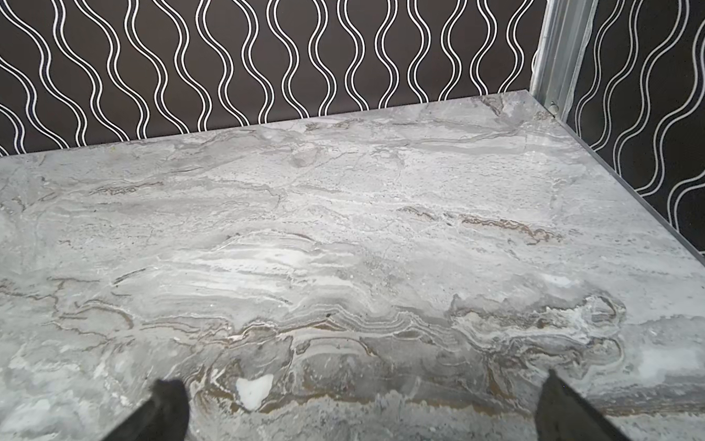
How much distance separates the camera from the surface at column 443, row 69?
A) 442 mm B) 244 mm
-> A
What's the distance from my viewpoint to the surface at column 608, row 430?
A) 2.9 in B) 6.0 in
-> A
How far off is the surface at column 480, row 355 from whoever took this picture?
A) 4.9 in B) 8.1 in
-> B
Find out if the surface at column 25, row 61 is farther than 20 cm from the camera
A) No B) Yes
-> B
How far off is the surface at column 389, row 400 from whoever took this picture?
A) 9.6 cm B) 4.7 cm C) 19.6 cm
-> C
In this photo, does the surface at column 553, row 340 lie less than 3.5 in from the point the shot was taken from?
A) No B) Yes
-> A
